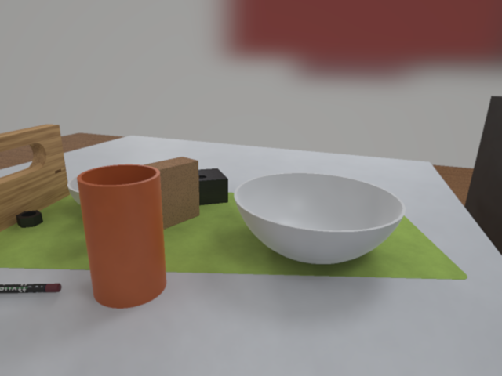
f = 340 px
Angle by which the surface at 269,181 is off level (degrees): 72 deg
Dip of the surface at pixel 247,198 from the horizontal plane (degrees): 65 deg
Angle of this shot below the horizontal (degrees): 19 deg
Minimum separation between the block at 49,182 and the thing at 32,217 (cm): 0.5 cm
